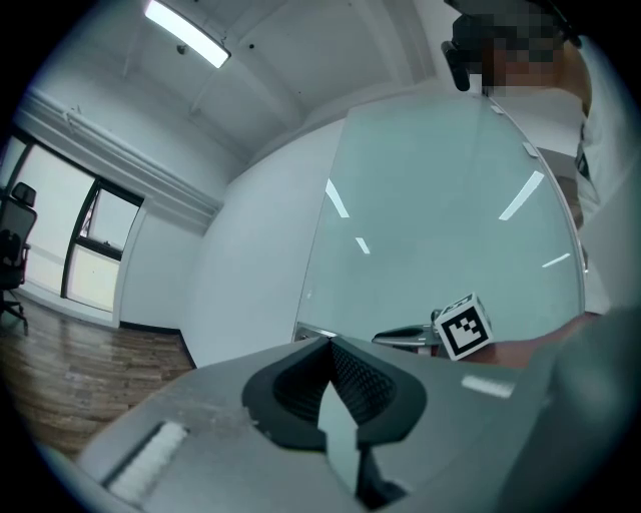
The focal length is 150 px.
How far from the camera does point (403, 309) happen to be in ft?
1.132

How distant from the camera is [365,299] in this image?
0.401 m

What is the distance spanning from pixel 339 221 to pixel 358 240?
10.9 cm

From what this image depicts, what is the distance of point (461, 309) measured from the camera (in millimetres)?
156

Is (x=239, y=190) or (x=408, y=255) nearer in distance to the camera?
(x=408, y=255)

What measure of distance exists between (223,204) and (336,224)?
195.3cm

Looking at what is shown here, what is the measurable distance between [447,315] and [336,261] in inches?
13.74

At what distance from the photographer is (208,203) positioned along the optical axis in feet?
5.711

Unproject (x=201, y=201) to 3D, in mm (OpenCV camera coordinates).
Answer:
(-1707, -797, 1703)

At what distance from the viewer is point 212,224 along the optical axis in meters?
1.771

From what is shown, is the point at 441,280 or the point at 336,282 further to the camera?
the point at 336,282

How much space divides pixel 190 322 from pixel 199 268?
2.149 ft

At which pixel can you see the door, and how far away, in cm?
(441,231), 34.6 cm

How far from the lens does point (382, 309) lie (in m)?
0.371

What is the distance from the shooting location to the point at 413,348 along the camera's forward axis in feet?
0.684

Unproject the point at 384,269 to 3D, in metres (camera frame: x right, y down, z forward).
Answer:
(0.166, 0.028, 0.400)

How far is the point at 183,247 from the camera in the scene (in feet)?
5.540

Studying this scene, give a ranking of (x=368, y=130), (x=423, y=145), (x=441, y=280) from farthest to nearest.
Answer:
(x=368, y=130)
(x=423, y=145)
(x=441, y=280)
